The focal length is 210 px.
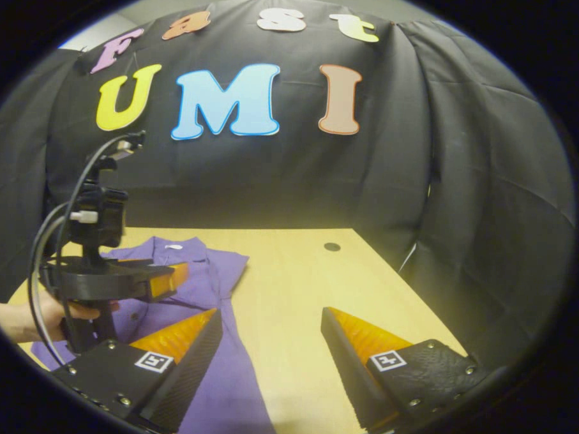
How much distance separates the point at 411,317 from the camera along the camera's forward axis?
30.6 cm

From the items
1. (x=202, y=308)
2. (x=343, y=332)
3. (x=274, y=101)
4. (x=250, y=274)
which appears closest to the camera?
(x=343, y=332)

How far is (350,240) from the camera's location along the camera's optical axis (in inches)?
24.27

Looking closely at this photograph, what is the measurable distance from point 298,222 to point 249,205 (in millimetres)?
177

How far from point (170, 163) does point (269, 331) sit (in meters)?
0.603

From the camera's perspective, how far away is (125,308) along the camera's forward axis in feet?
0.790

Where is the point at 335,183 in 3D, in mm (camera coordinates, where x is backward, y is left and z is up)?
(-664, -154, 127)

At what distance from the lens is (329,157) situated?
0.625m

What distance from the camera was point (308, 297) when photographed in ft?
1.219

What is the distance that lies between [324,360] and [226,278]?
25.2 centimetres

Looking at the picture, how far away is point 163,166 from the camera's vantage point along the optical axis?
55.5 cm

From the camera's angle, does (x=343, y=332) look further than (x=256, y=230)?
No

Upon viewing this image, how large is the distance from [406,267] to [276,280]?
54.1 centimetres

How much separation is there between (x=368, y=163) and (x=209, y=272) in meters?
0.616

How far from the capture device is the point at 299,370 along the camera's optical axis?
212mm

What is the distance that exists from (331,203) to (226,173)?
0.363 meters

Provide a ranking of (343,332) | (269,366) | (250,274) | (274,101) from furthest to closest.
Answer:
(274,101) > (250,274) > (269,366) > (343,332)

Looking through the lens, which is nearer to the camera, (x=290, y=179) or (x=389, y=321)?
(x=389, y=321)

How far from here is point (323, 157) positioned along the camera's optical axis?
621 millimetres

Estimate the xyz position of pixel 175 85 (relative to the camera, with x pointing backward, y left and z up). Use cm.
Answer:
(-45.6, 35.4, 49.7)

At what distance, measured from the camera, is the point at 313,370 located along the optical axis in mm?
212

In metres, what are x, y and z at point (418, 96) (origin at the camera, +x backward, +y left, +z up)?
(-0.485, -0.463, 0.480)
